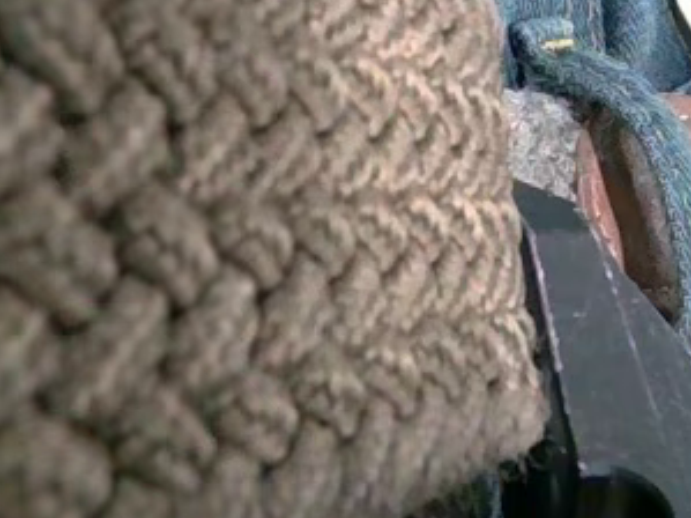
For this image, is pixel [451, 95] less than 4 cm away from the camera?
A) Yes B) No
B)
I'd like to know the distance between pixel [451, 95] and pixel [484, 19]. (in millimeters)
9 mm
